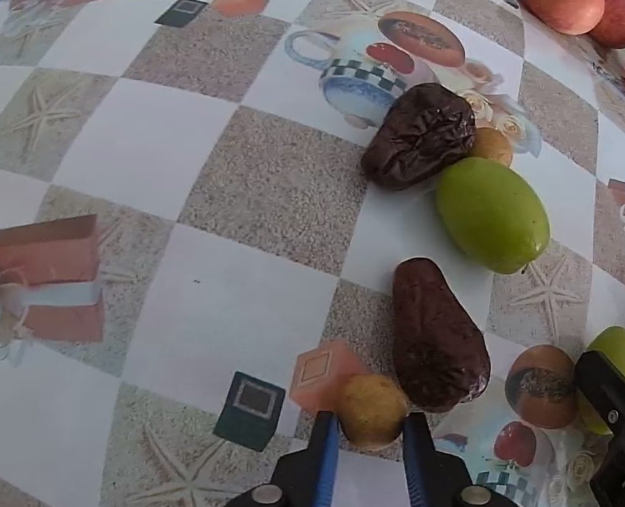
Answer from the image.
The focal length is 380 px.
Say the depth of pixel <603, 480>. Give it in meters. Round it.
0.07 m
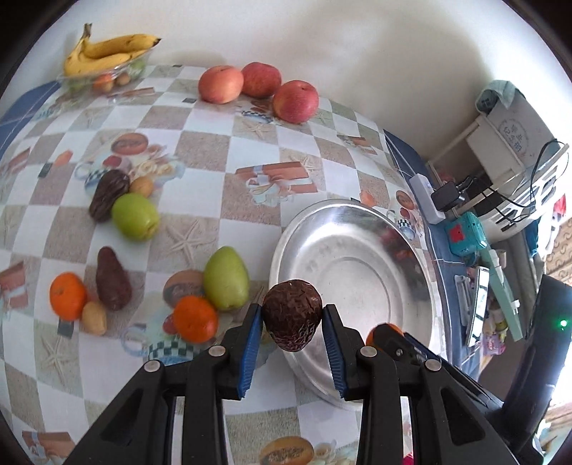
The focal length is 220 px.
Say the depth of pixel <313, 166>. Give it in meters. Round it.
0.29 m
